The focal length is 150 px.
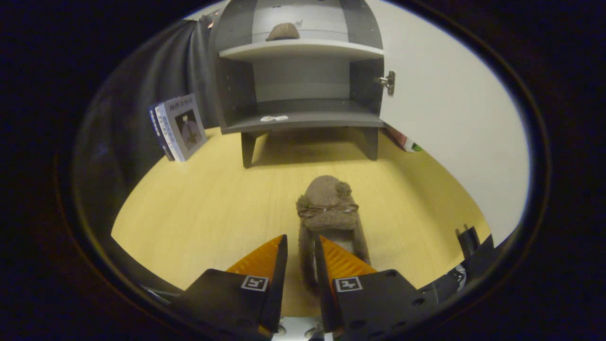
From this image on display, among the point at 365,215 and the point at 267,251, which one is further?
the point at 365,215

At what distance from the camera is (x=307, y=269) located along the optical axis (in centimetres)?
15.2

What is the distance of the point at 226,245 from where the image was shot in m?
0.181

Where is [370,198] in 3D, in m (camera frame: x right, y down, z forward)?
(0.112, 0.044, 0.256)

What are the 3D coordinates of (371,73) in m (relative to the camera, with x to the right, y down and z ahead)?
(0.157, -0.287, 0.272)

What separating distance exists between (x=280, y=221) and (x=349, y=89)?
53.5 cm

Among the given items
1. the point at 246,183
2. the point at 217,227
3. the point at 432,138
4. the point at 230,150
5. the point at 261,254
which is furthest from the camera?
the point at 230,150

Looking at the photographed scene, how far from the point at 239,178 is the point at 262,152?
0.391 ft

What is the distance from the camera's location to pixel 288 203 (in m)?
0.248

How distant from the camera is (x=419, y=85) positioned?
0.460 feet

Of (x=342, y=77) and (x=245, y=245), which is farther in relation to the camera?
(x=342, y=77)

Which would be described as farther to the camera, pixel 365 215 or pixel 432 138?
pixel 365 215

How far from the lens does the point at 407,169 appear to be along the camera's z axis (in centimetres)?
32.4

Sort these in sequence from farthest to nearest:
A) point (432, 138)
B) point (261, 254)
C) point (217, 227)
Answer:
1. point (217, 227)
2. point (432, 138)
3. point (261, 254)

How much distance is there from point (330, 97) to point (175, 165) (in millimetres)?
601

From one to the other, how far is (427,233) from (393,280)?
0.203m

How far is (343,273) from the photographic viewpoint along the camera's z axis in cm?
7.9

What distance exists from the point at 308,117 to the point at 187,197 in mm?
324

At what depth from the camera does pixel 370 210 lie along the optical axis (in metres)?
0.234

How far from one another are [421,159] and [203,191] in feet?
1.871

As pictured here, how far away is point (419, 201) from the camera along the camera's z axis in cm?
24.0

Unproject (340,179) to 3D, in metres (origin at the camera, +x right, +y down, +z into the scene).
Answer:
(0.065, 0.007, 0.298)

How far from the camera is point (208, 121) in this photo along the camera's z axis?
0.663 meters
